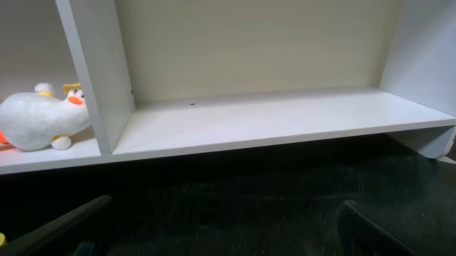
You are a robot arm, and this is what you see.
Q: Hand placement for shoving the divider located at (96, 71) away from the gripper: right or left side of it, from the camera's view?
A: Right.
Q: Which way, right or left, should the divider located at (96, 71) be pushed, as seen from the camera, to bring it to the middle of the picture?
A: Right.
